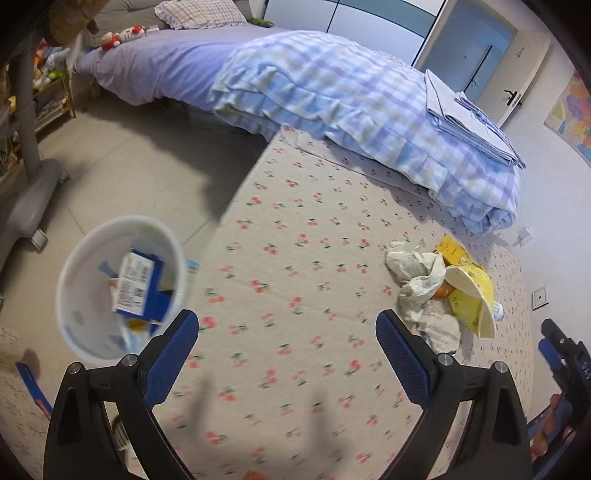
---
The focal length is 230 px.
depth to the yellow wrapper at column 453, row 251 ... 31.4 centimeters
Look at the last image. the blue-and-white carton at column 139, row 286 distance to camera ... 25.2 centimeters
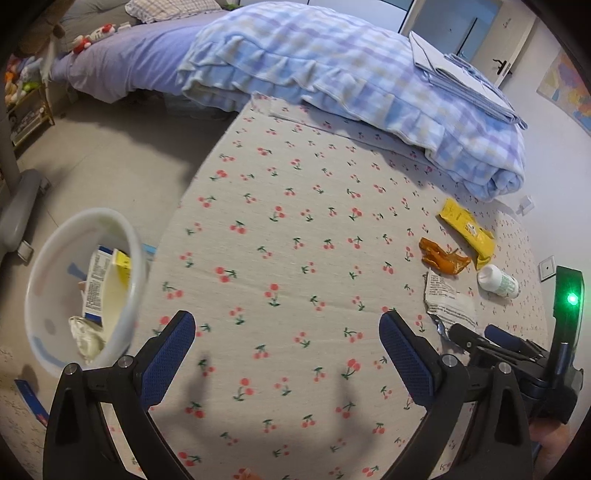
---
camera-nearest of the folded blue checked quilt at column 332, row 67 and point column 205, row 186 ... Point column 205, row 186
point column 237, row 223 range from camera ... 19.9 centimeters
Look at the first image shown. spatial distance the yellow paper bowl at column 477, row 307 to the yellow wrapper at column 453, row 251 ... 11.3 centimeters
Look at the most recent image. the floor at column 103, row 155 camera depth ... 56.5 centimeters
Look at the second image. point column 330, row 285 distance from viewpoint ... 19.1 centimeters
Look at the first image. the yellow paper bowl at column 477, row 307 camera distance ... 23.4 centimeters
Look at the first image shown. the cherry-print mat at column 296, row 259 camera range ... 24.9 centimeters
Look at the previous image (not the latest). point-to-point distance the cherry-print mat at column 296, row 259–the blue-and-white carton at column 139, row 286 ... 21.1 centimeters
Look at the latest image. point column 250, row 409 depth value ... 13.1 centimeters
